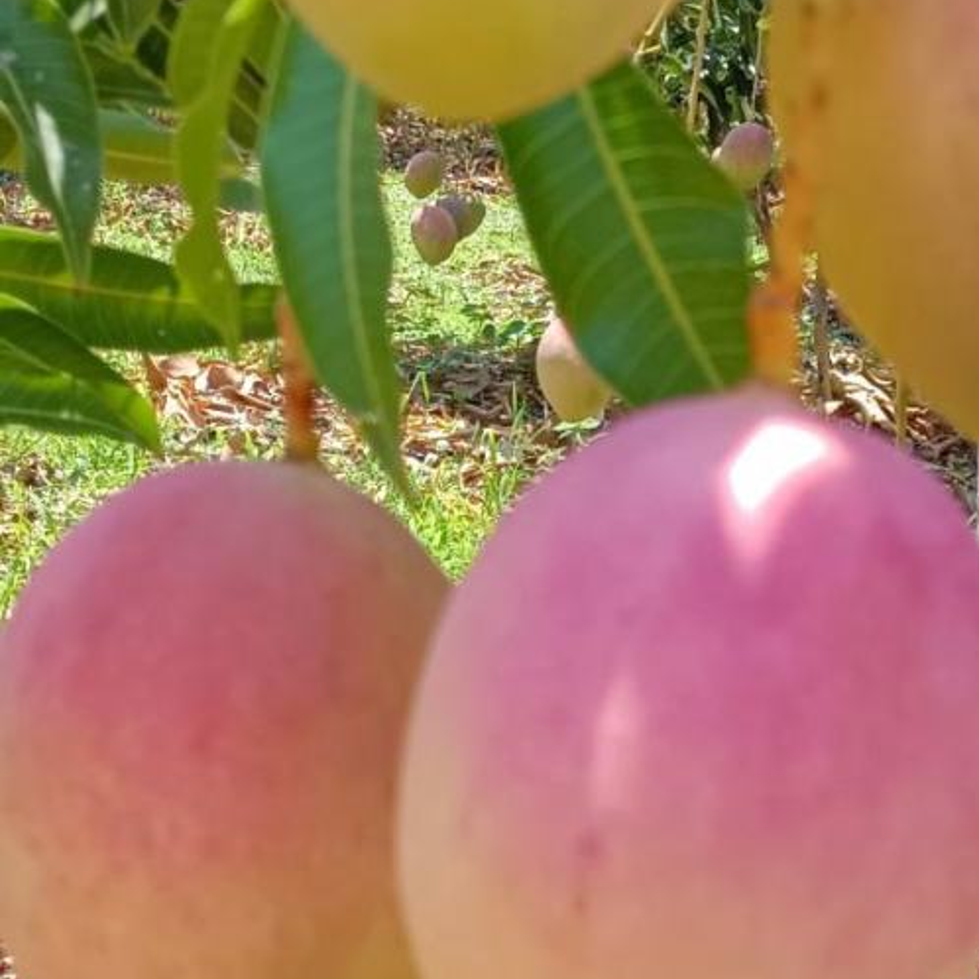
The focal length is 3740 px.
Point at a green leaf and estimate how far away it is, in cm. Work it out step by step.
Position in the image: (333, 229)
Edges: (297, 20), (392, 472)
Span in the image = √((392 - 297)² + (472 - 20)²) = 462 px
Physical span ≈ 7.6 cm
Depth = focal length × physical span / span in the image = 3740 × 7.6 / 462 = 61.5 cm
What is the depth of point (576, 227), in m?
0.632
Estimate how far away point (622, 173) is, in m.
0.636
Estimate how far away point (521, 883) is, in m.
0.448
